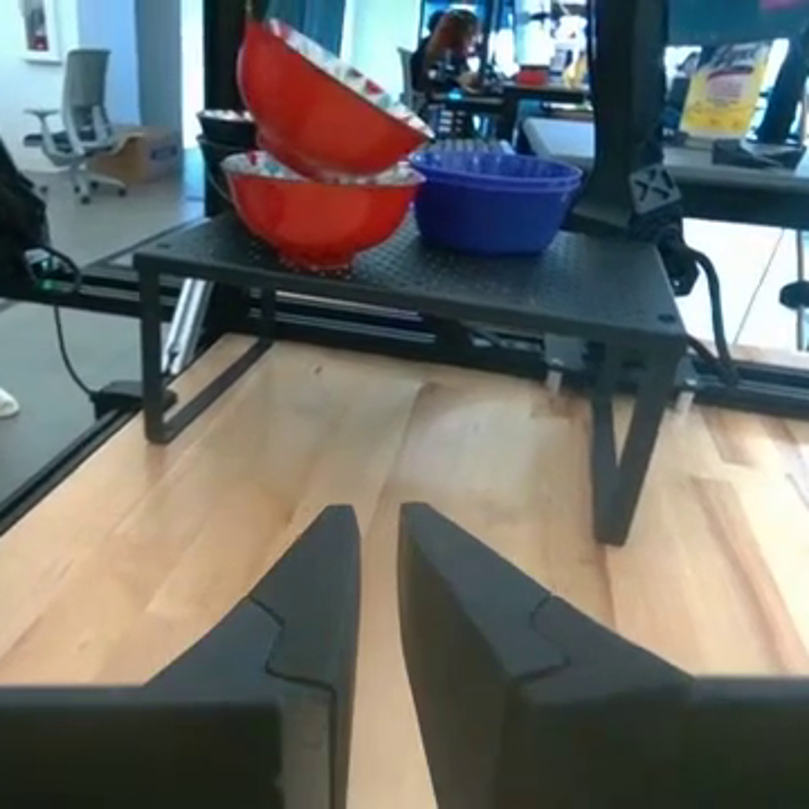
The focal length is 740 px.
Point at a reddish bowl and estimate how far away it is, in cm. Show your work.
Location: (342, 131)
Edges: (238, 61), (392, 166)
Apparent size = sqrt((392 - 238)**2 + (166 - 61)**2) = 186 px
Actual size ~ 10.0 cm
Distance = focal length * actual size / apparent size = 740 * 10.0 / 186 = 39.8 cm
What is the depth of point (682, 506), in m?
0.479
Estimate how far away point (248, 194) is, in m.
0.416
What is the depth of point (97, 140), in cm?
472.0
